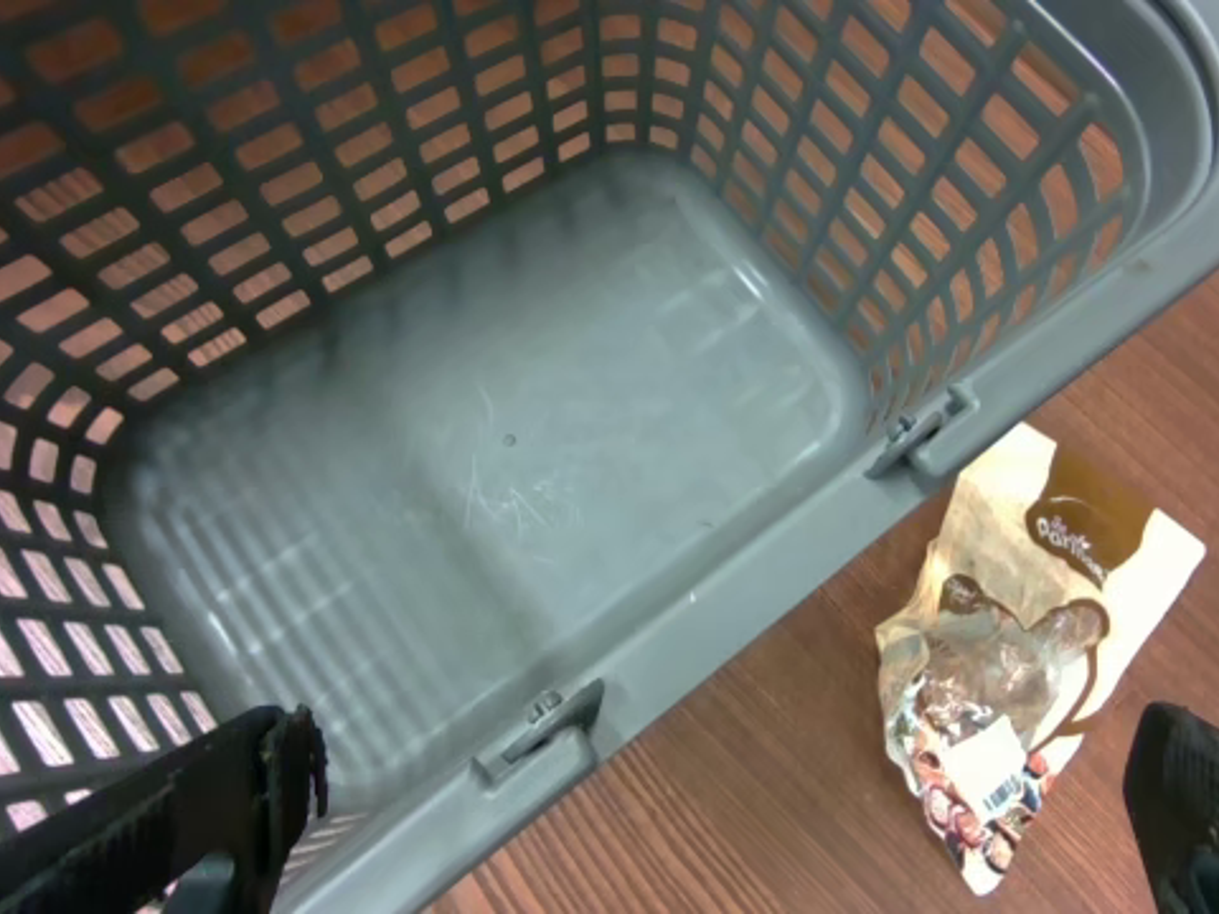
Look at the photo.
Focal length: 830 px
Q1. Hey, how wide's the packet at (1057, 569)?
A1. 118 mm

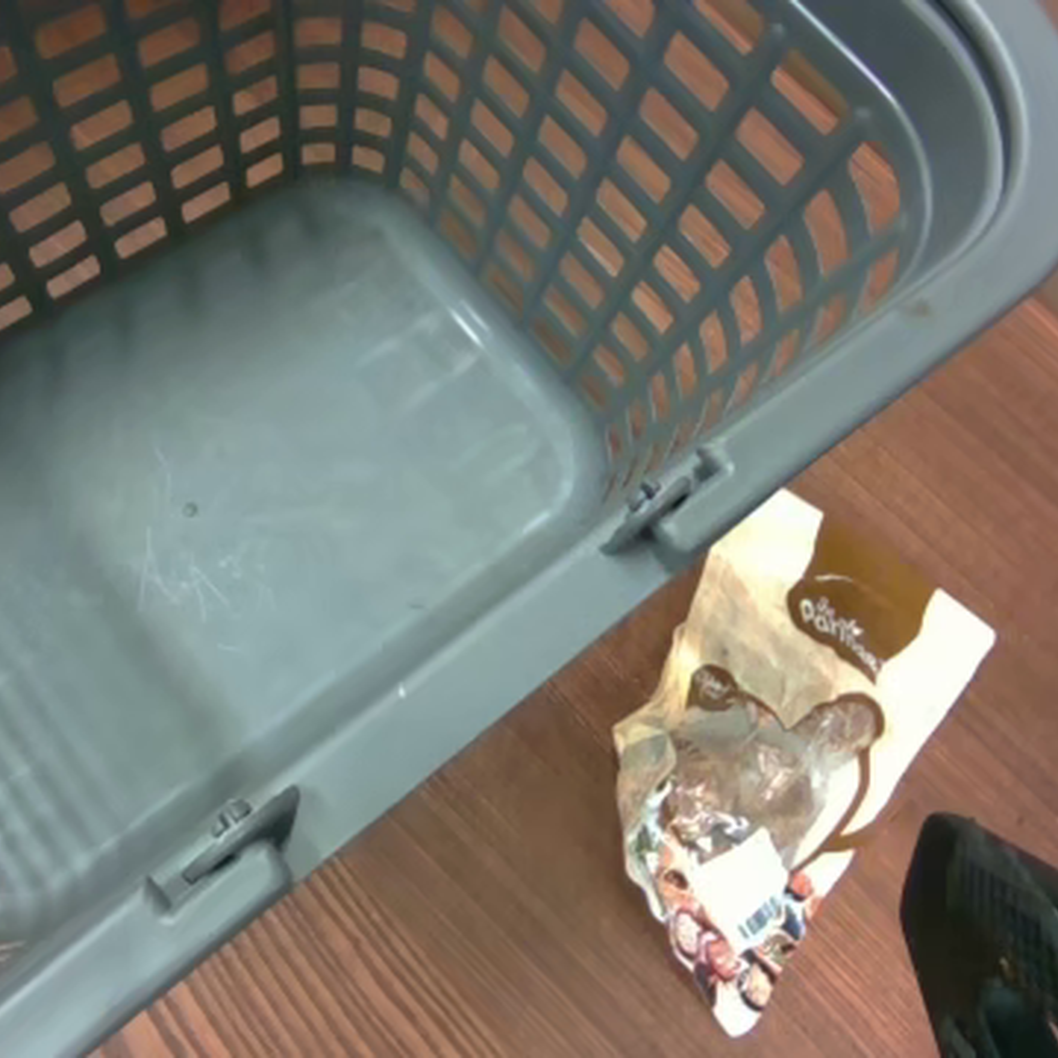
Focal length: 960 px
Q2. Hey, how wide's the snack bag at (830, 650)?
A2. 117 mm

